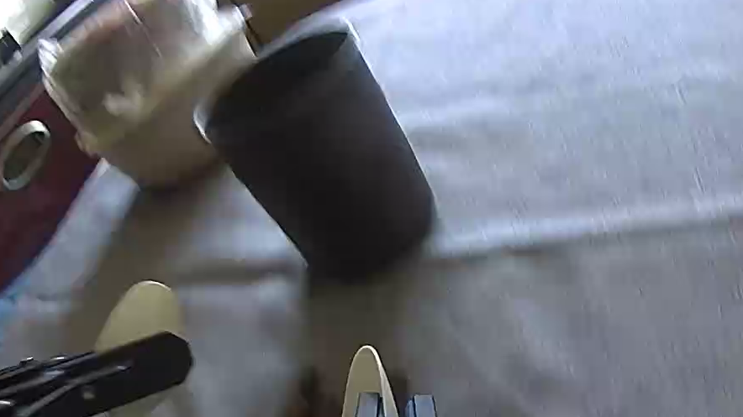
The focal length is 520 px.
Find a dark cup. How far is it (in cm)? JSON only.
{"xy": [302, 126], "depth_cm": 18.9}
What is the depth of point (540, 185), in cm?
24.8
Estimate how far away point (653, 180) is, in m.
0.220
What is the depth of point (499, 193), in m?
0.256
